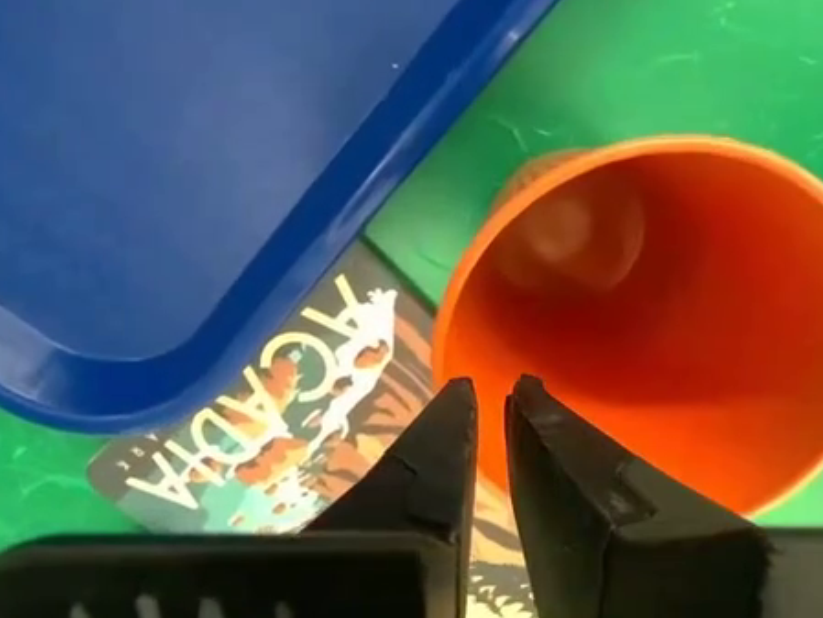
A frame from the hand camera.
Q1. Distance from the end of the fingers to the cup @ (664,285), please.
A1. 9.5 centimeters.

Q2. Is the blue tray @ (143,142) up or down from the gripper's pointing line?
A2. Up.

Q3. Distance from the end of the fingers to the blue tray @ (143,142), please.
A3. 16.3 centimeters.

